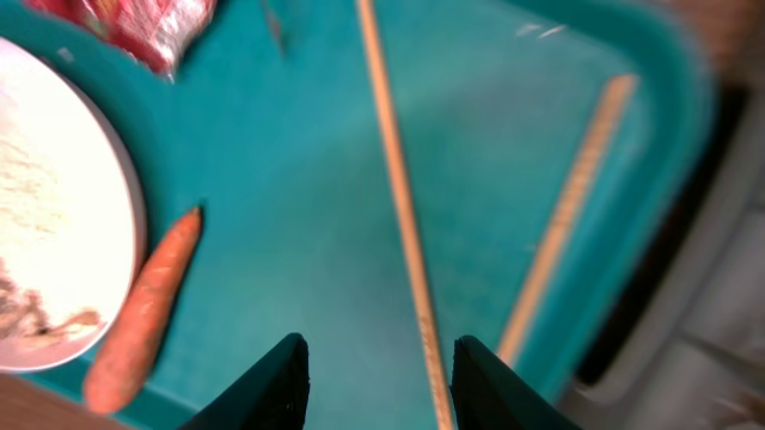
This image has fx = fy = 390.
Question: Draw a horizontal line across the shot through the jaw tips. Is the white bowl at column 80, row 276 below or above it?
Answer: above

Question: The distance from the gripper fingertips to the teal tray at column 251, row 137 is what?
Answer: ~14.3 centimeters

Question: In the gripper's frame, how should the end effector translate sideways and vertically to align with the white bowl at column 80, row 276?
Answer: 17.2 centimeters left and 5.3 centimeters down

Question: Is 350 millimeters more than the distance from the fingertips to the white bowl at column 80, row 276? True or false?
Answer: true

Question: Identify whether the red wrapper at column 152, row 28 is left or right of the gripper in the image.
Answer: left

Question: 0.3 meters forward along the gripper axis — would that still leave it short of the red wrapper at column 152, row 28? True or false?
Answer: false

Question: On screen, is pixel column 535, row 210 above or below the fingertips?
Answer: above

